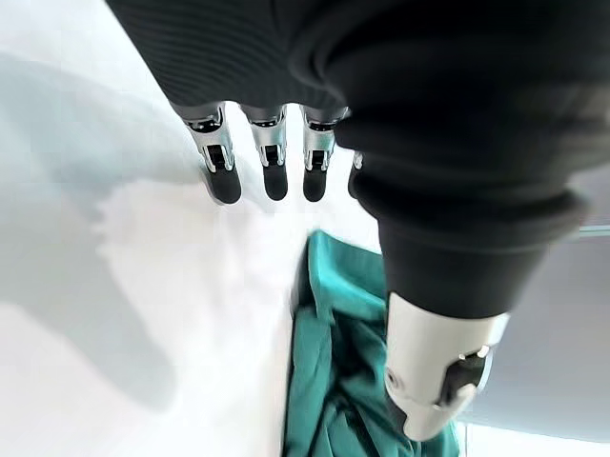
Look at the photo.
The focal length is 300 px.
<question>how far away is pixel (94, 260) from the camera in this shot
(in inches) Round it. Number only.</question>
<answer>4</answer>
<question>Tell me the distance from the camera to pixel (387, 247). (in inches) Round it. Number only.</question>
<answer>3</answer>
<question>Depth to pixel (188, 88), please. (in inches) Round it. Number only.</question>
<answer>3</answer>
<question>what depth is pixel (162, 404) at
(in inches) Round it. Number only.</question>
<answer>4</answer>
<question>What's the depth to pixel (23, 421)? (in inches) Round it. Number only.</question>
<answer>3</answer>
<question>i need the depth for pixel (68, 261)
(in inches) Round it. Number only.</question>
<answer>3</answer>
<question>Is pixel (454, 407) more distant from the camera than 2 inches? (yes/no)</question>
<answer>Yes</answer>
